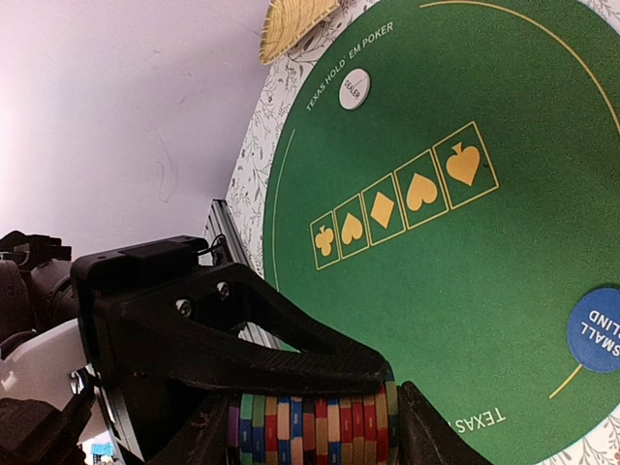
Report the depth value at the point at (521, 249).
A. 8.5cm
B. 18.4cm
B
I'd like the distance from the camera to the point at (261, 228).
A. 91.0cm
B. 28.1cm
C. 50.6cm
C
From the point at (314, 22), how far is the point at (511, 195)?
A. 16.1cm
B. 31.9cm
B
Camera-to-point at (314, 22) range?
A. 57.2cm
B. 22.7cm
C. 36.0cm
C
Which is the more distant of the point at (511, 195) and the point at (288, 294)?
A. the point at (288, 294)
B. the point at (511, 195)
A
